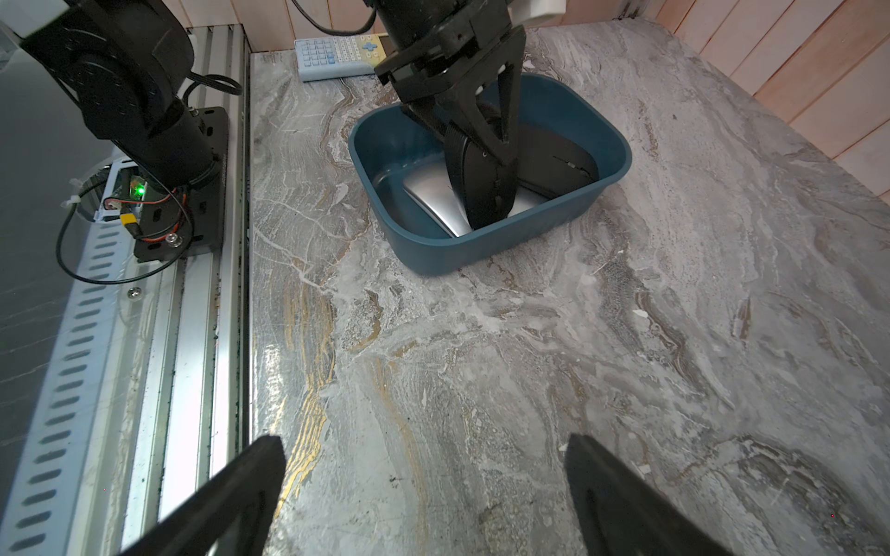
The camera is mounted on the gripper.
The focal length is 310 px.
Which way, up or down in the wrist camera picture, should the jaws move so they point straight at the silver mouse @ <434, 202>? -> up
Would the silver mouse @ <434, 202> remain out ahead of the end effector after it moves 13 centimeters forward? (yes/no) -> yes
